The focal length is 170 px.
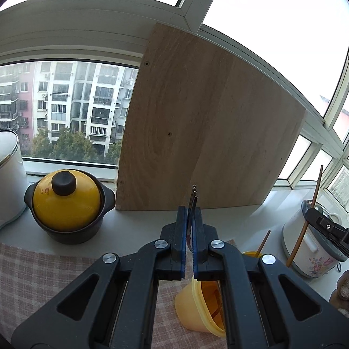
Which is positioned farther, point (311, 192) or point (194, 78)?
point (311, 192)

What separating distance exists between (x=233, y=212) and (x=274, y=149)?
247 millimetres

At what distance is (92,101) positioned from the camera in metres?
0.342

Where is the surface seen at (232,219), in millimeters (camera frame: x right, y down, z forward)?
(179, 143, 484)

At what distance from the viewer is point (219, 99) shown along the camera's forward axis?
0.308 meters

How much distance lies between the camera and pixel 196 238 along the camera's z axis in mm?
83

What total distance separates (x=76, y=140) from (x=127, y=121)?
21.4cm

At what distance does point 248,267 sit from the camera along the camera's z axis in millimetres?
64

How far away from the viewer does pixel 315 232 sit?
0.301 metres

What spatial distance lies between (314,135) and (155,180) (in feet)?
2.442

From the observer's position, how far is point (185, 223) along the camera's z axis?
102mm

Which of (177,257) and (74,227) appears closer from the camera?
(177,257)

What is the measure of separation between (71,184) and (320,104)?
104.2cm

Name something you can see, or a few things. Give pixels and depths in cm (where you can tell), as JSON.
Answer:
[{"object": "chopstick", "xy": [264, 240], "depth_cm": 22.9}, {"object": "checked cloth", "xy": [26, 274]}, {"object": "yellow plastic cup", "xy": [201, 306], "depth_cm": 14.3}, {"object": "metal fork", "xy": [193, 196]}, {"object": "yellow-lidded black pot", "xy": [67, 204], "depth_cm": 24.0}, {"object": "large wooden board", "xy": [203, 134], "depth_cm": 34.6}]

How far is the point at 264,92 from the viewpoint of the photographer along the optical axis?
32.5 cm

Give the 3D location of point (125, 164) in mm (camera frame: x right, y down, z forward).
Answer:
(-100, -20, 327)

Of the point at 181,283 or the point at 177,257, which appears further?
the point at 181,283

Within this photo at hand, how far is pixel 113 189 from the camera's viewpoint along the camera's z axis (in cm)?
43.1
